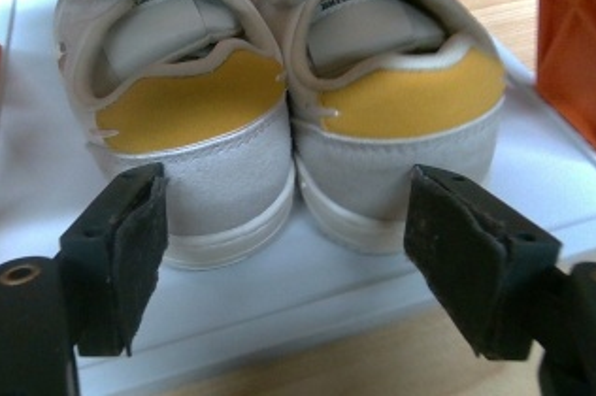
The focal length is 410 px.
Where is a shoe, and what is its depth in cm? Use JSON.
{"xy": [170, 66], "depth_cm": 8.5}
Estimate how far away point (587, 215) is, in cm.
14.0
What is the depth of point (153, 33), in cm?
10.1
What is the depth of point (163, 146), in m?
0.09
